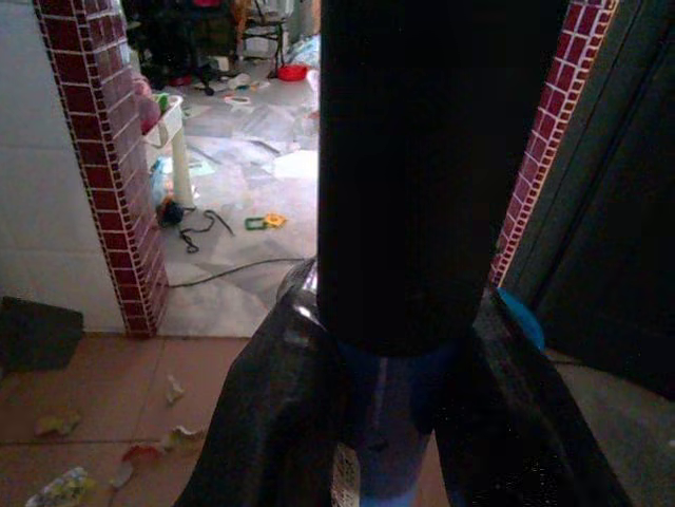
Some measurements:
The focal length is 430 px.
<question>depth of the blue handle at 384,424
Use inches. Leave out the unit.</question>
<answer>2.9</answer>
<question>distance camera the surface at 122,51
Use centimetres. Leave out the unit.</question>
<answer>82.8</answer>
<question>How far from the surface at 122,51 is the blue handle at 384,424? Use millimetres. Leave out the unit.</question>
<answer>956</answer>
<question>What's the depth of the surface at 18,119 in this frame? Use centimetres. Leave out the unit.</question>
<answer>75.1</answer>
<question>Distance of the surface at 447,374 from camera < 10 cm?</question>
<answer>yes</answer>
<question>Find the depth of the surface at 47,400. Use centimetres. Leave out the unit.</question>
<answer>90.5</answer>
